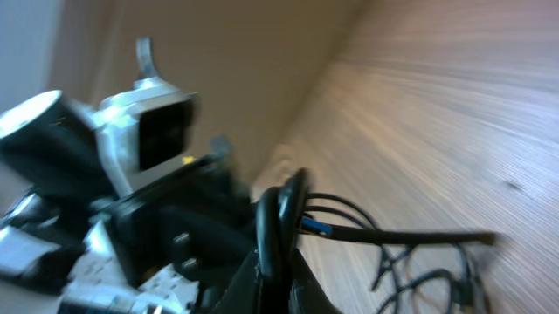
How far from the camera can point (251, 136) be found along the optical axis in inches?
37.79

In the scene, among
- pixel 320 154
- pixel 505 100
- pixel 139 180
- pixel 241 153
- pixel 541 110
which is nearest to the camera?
pixel 139 180

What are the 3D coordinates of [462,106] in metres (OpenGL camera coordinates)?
(0.235, 0.063, -0.355)

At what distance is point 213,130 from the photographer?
36.80 inches

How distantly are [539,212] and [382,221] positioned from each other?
0.180 meters

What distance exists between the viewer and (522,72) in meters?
0.304

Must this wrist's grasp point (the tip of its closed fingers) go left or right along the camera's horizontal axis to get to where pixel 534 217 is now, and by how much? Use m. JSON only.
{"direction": "right", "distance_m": 0.223}

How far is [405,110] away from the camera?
45.2 cm

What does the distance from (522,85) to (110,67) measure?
910 millimetres

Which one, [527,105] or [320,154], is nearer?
[527,105]

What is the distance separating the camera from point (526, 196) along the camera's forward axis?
0.254 meters

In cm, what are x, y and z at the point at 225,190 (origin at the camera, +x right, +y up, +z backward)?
(-3.4, -2.3, -18.8)

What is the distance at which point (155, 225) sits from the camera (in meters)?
0.171

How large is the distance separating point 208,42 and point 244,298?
85.8 centimetres

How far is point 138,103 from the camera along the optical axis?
0.157m

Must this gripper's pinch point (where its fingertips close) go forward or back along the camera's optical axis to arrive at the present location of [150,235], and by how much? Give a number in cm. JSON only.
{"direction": "forward", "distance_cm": 7.8}

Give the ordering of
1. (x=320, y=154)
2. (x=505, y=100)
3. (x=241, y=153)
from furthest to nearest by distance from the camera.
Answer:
(x=241, y=153) → (x=320, y=154) → (x=505, y=100)

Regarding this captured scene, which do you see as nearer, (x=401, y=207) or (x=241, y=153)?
(x=401, y=207)

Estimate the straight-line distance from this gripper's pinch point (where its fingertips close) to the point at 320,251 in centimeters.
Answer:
43.3

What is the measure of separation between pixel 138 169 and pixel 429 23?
1.727 ft

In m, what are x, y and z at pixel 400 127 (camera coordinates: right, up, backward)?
(0.195, 0.045, -0.446)

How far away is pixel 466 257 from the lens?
0.277 m

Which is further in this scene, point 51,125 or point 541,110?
point 541,110

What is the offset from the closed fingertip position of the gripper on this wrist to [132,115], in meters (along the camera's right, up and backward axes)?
(-0.079, 0.057, -0.059)

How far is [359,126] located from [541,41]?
0.949 ft

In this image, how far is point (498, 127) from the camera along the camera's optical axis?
0.303 meters

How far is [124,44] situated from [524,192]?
0.907 m
